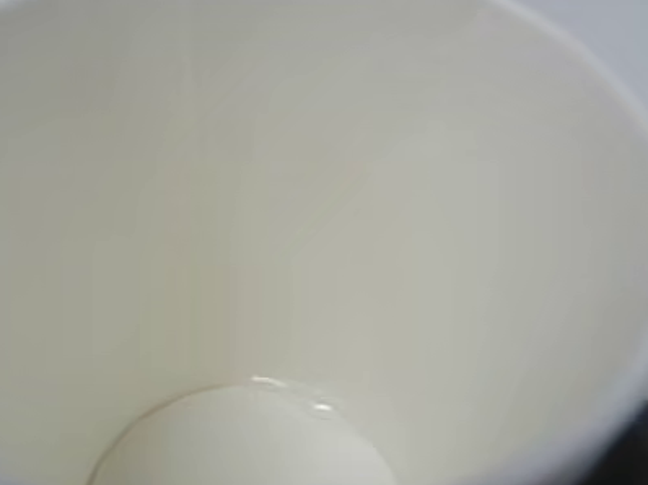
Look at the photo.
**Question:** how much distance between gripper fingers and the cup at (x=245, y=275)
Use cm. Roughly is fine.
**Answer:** Around 2 cm

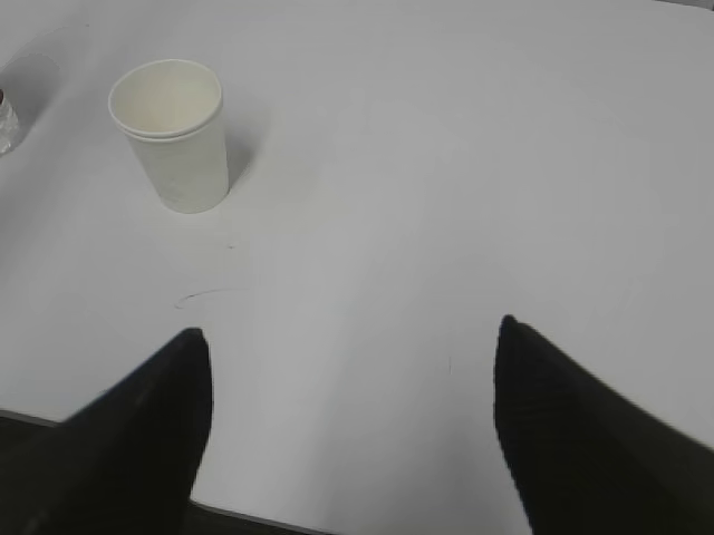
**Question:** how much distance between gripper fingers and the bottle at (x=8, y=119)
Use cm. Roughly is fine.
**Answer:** Around 44 cm

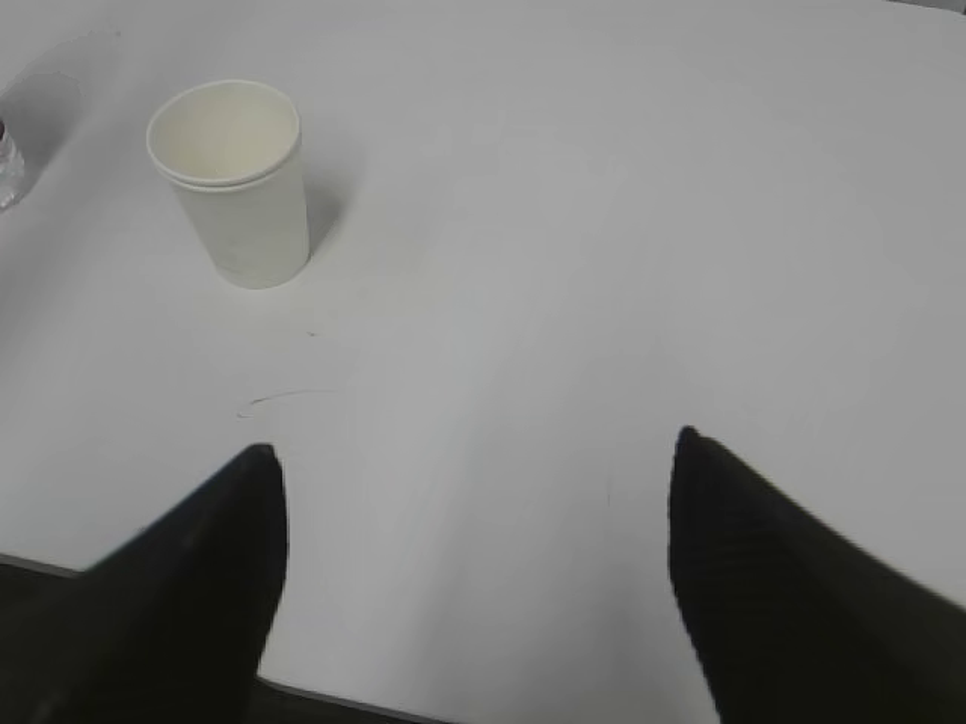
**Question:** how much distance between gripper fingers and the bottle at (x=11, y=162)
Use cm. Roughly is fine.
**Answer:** Around 44 cm

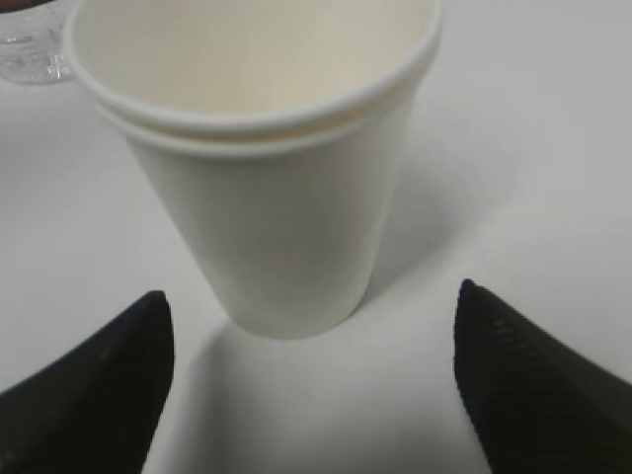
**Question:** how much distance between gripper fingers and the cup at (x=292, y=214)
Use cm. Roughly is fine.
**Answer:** Around 4 cm

